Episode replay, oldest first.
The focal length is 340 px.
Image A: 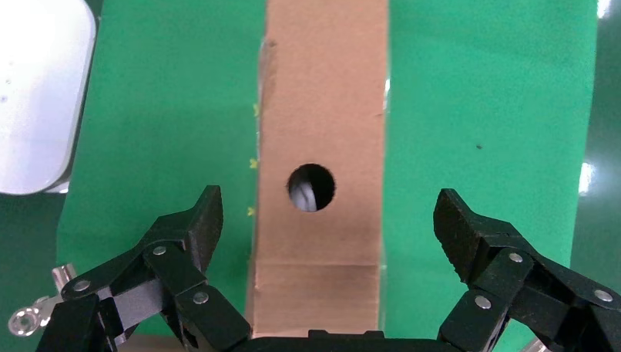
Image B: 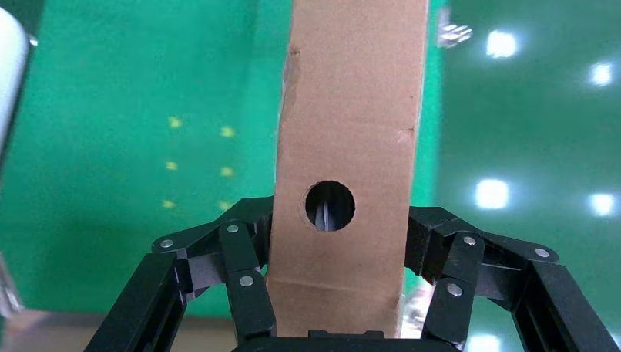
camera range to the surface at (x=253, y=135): 46.4 centimeters.
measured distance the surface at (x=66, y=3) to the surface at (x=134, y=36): 8.8 centimeters.
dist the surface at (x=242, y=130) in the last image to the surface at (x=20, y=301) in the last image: 32.9 centimeters.
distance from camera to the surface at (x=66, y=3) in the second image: 42.4 centimeters.
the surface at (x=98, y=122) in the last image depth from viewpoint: 42.4 centimeters.
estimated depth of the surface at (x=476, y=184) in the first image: 38.2 centimeters.
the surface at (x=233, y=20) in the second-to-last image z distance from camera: 36.5 centimeters.
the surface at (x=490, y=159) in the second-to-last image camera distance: 38.4 centimeters.
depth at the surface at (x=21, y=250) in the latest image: 39.1 centimeters.
